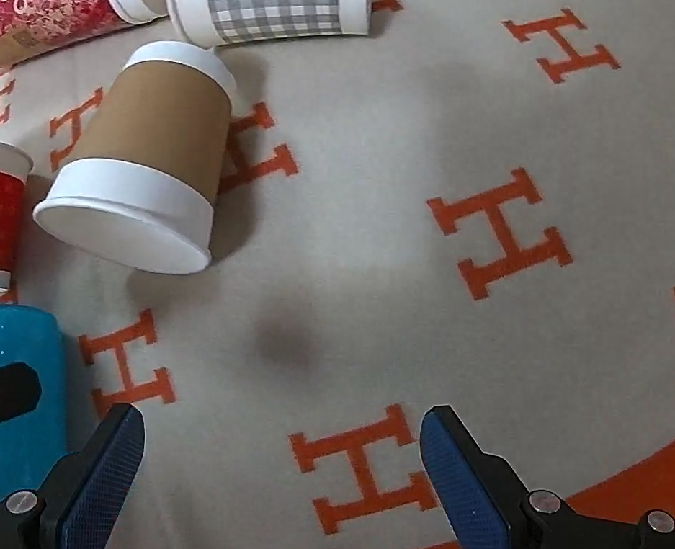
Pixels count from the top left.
Query: depth from camera for the surface at <480, 363>
[inches]
Result: 6.4
Query: depth from camera for the surface at <85, 408>
[inches]
Result: 7.3
Query: depth from camera for the surface at <191, 106>
[inches]
Result: 6.2
Query: depth from camera for the surface at <543, 262>
[inches]
Result: 6.6
